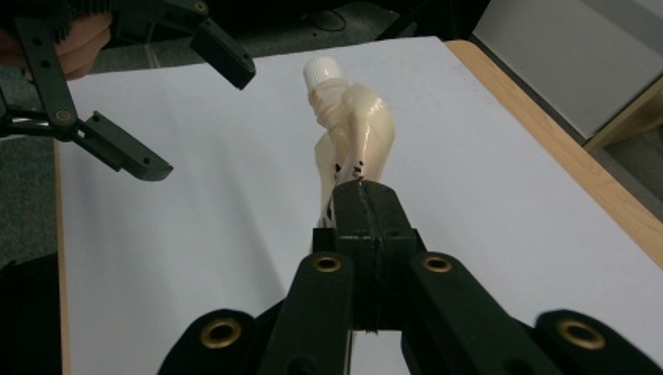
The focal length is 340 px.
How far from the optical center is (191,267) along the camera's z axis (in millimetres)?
268

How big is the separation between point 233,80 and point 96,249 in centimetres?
17.8

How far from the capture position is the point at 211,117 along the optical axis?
36.4 centimetres

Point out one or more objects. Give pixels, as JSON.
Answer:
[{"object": "pouch", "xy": [352, 141]}]

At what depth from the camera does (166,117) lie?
1.165ft

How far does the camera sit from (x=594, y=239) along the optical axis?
342mm

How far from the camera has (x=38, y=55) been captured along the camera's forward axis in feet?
0.489

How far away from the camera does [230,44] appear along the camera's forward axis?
0.204m

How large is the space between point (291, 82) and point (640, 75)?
1.286m

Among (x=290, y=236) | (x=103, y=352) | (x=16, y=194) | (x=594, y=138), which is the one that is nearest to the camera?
(x=103, y=352)

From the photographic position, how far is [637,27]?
1.071m

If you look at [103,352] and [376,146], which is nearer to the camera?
[376,146]

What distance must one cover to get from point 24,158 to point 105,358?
118.0 cm

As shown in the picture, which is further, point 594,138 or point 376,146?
point 594,138

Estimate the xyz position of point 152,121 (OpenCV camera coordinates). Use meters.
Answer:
(-0.184, -0.068, 0.350)

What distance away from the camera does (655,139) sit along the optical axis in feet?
4.849

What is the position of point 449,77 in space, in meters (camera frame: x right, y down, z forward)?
(0.164, -0.152, 0.468)

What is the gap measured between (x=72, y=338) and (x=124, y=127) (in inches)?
7.87
